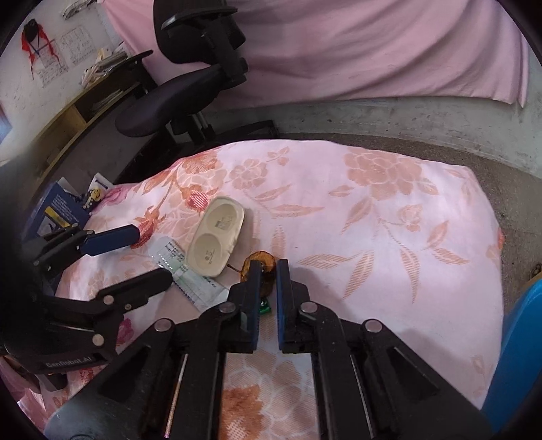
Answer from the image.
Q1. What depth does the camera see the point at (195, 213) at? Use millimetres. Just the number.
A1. 164

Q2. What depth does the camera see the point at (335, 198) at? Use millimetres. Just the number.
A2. 135

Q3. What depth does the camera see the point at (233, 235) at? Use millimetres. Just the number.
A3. 137

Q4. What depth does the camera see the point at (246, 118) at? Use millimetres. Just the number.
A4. 1035

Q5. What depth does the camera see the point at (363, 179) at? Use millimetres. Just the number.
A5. 137

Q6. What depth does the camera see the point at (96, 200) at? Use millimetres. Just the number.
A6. 233

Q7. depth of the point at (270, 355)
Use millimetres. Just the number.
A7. 90

